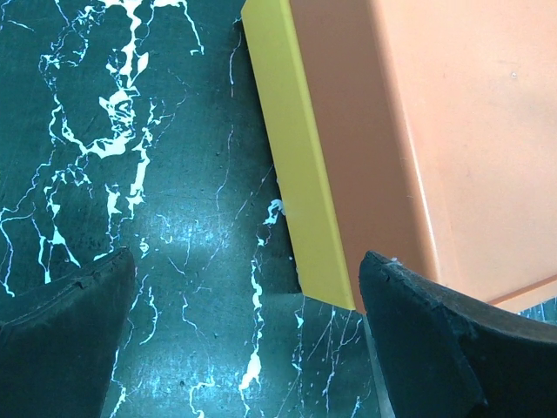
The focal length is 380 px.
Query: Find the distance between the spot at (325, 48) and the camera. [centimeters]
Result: 21 cm
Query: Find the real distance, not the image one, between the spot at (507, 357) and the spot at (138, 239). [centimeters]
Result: 24 cm
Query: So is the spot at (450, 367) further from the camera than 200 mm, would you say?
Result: no
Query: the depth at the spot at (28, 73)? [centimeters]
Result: 24 cm
